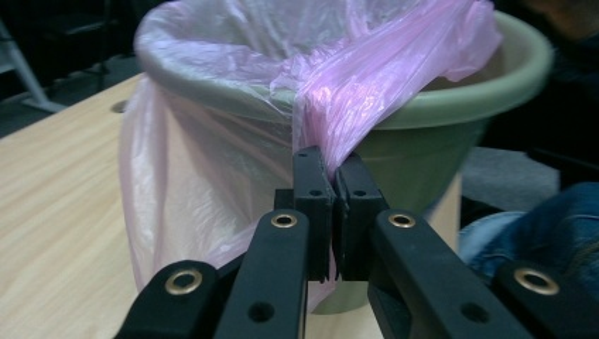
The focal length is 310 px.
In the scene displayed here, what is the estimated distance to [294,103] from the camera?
106mm

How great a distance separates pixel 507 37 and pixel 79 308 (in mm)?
356

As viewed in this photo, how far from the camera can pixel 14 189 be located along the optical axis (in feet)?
1.152

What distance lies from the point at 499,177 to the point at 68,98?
240.9 centimetres

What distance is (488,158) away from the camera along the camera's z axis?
1.425 metres

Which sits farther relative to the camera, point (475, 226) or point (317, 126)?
point (475, 226)

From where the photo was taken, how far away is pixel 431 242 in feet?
0.212

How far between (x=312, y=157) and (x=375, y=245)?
3.7 cm

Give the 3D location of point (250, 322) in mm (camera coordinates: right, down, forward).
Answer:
(-8, 24, 48)

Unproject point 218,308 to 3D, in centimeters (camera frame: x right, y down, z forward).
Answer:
(-1.6, 2.7, 5.9)

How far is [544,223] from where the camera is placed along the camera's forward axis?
0.955 ft

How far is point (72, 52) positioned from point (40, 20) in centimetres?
32.2

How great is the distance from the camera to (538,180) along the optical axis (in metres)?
1.314

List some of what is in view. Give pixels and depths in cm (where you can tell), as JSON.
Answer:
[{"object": "bag", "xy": [382, 78]}, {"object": "bin", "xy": [454, 106], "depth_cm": 10.1}]

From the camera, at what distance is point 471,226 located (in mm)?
373

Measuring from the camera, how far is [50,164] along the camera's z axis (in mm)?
388

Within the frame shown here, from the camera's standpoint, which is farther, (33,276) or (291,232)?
(33,276)

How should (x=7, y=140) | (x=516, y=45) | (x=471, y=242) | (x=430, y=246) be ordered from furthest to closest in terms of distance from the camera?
(x=7, y=140) > (x=471, y=242) > (x=516, y=45) > (x=430, y=246)
